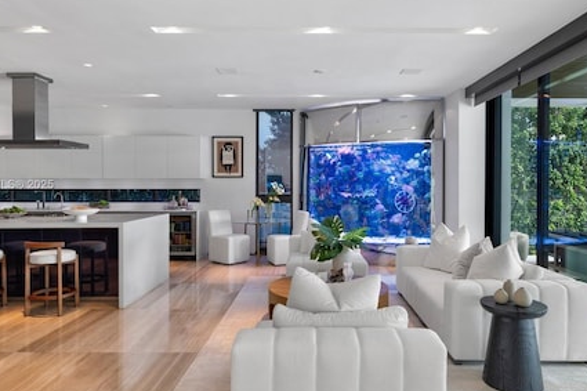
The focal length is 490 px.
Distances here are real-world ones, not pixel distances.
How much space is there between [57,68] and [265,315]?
3694mm

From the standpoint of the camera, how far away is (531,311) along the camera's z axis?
283 centimetres

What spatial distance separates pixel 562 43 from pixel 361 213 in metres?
4.59

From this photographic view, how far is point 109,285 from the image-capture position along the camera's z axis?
5.59 metres

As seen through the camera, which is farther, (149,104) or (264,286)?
(149,104)

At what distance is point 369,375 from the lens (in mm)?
2109

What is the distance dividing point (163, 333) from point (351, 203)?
4592 mm

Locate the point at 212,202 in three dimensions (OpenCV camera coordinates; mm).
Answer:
(-1434, 119, 8727)

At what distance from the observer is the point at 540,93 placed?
490 centimetres

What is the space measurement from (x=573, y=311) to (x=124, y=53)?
457cm

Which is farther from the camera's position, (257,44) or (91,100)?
(91,100)

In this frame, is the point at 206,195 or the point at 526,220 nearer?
the point at 526,220

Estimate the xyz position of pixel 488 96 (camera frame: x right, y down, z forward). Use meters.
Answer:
(2.41, -1.23, 5.85)

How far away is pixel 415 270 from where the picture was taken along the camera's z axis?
4.94 m

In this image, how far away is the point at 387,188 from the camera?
789cm

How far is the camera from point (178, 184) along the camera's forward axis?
869cm

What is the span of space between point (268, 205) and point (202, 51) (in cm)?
390

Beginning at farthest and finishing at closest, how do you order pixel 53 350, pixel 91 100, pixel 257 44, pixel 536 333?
1. pixel 91 100
2. pixel 257 44
3. pixel 53 350
4. pixel 536 333

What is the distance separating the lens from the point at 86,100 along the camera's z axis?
25.6 ft

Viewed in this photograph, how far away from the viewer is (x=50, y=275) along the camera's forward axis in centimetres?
549

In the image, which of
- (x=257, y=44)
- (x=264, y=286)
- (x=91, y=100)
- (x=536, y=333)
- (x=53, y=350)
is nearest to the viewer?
(x=536, y=333)

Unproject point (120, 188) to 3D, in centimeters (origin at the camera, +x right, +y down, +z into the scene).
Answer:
(-300, -13, 865)

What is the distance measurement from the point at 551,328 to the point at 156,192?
6.94m
